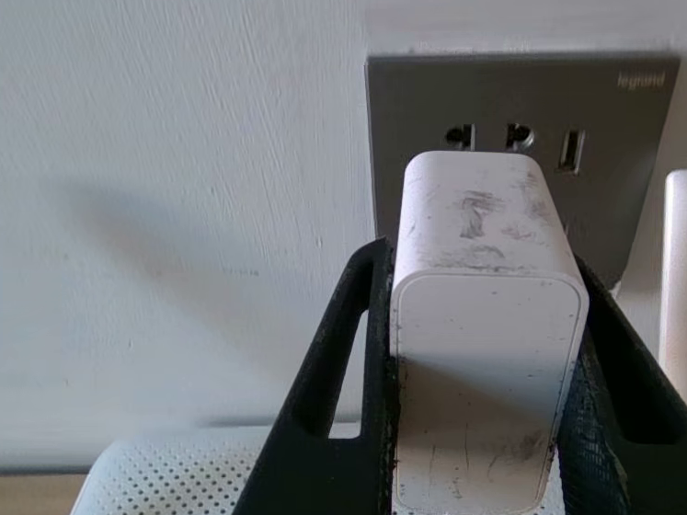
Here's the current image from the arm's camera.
Identify whichever of the adapter at (x=484, y=353) and the wall socket at (x=608, y=140) lies farther from the camera.
A. the wall socket
B. the adapter
Answer: A
How far from the adapter at (x=484, y=353) is the router at (x=148, y=509)?
A. 0.060 m
B. 0.109 m
C. 0.197 m
D. 0.355 m
Answer: C
Check if pixel (x=585, y=212) is closer to camera than the router at (x=148, y=509).
A. No
B. Yes
Answer: B
